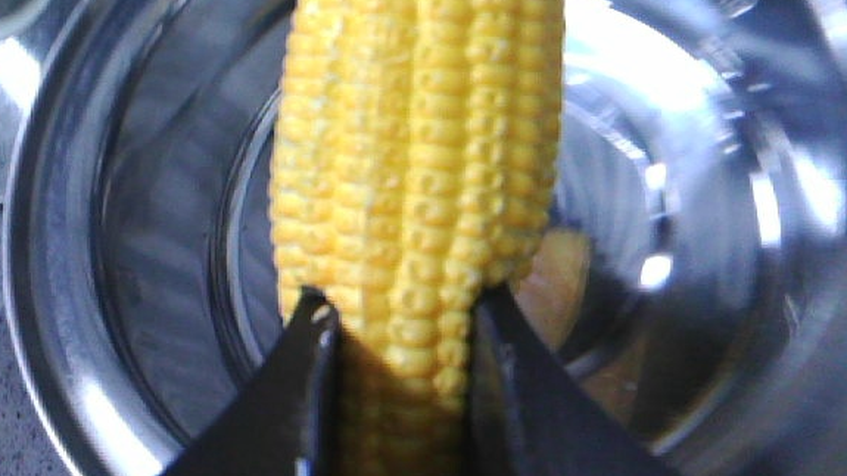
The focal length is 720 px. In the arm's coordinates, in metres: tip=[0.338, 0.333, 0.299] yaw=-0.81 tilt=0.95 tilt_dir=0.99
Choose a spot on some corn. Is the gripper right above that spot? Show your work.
Corn: pixel (413, 173)
Spot straight below the gripper: (388, 335)
Error right in the image ≈ 0.013 m
Error up in the image ≈ 0.012 m
Image right, in the arm's axes = (cos(yaw), sin(yaw)) = (cos(-0.81), sin(-0.81)) = (0.689, -0.724)
Image up, in the arm's axes = (-sin(yaw), cos(yaw)) = (0.724, 0.689)
Move = error right × image right + error up × image up = 0.013 × (0.689, -0.724) + 0.012 × (0.724, 0.689) = (0.018, -0.001) m
New position = tip + move = (0.338, 0.333) + (0.018, -0.001) = (0.356, 0.332) m
Length of the move = √(0.018² + (-0.001)²) = 0.018 m
Lined up (within 0.02 m)? 0.018 < 0.02, so yes
